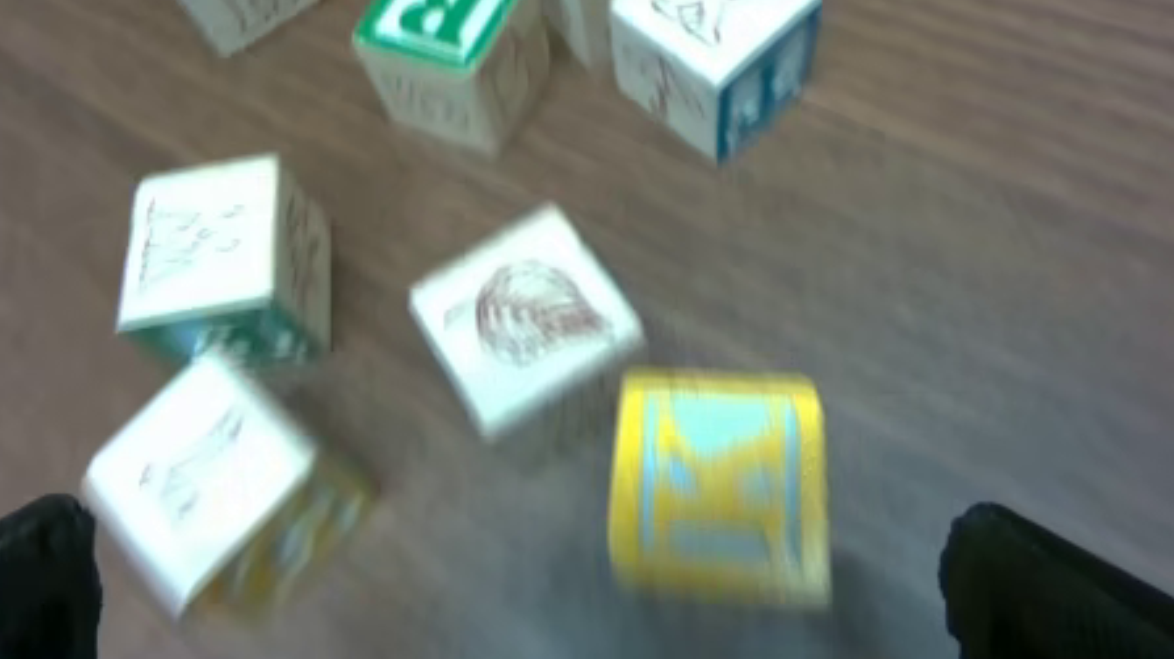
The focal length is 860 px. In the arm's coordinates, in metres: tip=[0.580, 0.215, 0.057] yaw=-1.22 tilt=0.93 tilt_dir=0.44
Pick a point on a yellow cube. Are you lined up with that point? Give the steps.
Yellow cube: pixel (720, 455)
Going straight down, the gripper lands at: (580, 597)
Error right in the image ≈ 0.023 m
Error up in the image ≈ 0.016 m
Image right, in the arm's axes = (cos(yaw), sin(yaw)) = (cos(-1.22), sin(-1.22)) = (0.344, -0.939)
Image up, in the arm's axes = (-sin(yaw), cos(yaw)) = (0.939, 0.344)
Move = error right × image right + error up × image up = 0.023 × (0.344, -0.939) + 0.016 × (0.939, 0.344) = (0.023, -0.016) m
Target = tip + move = (0.580, 0.215) + (0.023, -0.016) = (0.603, 0.199) m
Length of the move = √(0.023² + (-0.016)²) = 0.028 m
Lined up (within 0.02 m)? 0.028 ≥ 0.02, so no
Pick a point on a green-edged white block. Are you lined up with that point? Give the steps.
Green-edged white block: pixel (229, 245)
Going straight down, the gripper lands at: (580, 597)
Error right in the image ≈ -0.060 m
Error up in the image ≈ 0.056 m
Image right, in the arm's axes = (cos(yaw), sin(yaw)) = (cos(-1.22), sin(-1.22)) = (0.344, -0.939)
Image up, in the arm's axes = (-sin(yaw), cos(yaw)) = (0.939, 0.344)
Move = error right × image right + error up × image up = -0.060 × (0.344, -0.939) + 0.056 × (0.939, 0.344) = (0.032, 0.076) m
Target = tip + move = (0.580, 0.215) + (0.032, 0.076) = (0.612, 0.291) m
Length of the move = √(0.032² + 0.076²) = 0.082 m
Lined up (within 0.02 m)? 0.082 ≥ 0.02, so no
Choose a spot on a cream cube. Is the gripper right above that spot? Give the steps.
Cream cube: pixel (523, 311)
Going straight down, the gripper lands at: (580, 597)
Error right in the image ≈ -0.006 m
Error up in the image ≈ 0.041 m
Image right, in the arm's axes = (cos(yaw), sin(yaw)) = (cos(-1.22), sin(-1.22)) = (0.344, -0.939)
Image up, in the arm's axes = (-sin(yaw), cos(yaw)) = (0.939, 0.344)
Move = error right × image right + error up × image up = -0.006 × (0.344, -0.939) + 0.041 × (0.939, 0.344) = (0.036, 0.020) m
Target = tip + move = (0.580, 0.215) + (0.036, 0.020) = (0.616, 0.235) m
Length of the move = √(0.036² + 0.020²) = 0.041 m
Lined up (within 0.02 m)? 0.041 ≥ 0.02, so no
